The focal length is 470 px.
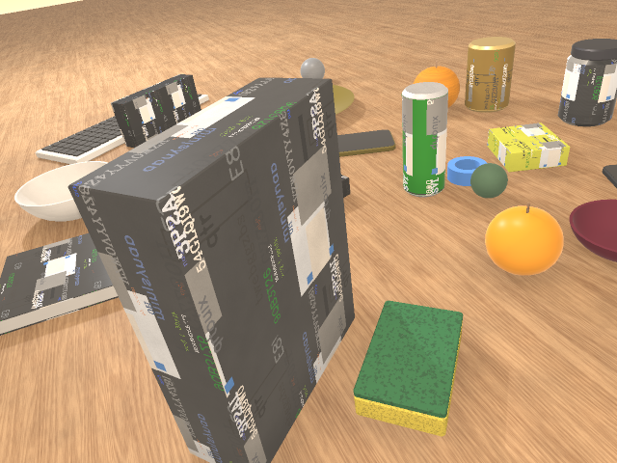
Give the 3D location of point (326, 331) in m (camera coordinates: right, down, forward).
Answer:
(0.014, 0.081, 0.377)

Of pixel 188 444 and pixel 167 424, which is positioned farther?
pixel 167 424

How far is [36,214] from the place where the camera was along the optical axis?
0.629 m

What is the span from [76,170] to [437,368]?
62.7 centimetres

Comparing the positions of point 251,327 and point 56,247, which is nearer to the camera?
point 251,327

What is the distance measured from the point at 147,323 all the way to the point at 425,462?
0.205 m

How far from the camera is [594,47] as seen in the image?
66.3cm

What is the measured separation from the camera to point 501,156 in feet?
2.113

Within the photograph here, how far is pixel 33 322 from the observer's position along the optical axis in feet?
1.589

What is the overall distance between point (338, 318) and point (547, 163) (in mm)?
401

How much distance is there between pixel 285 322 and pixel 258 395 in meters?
0.049

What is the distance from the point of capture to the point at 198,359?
0.831 ft

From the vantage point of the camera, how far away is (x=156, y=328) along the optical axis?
10.09 inches

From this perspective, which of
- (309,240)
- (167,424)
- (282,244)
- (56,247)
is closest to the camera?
(282,244)

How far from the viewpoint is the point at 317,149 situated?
311 mm

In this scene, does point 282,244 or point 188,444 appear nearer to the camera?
point 282,244

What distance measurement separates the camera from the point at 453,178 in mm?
615

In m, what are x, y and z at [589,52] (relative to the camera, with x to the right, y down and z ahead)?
(0.397, -0.253, 0.659)

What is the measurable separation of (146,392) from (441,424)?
0.239 m

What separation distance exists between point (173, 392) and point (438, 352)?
0.634ft

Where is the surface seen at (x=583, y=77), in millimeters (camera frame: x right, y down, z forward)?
(399, -223, 676)

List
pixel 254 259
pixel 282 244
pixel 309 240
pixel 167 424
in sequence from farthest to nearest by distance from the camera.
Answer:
1. pixel 167 424
2. pixel 309 240
3. pixel 282 244
4. pixel 254 259

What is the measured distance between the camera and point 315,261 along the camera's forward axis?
33.7 cm
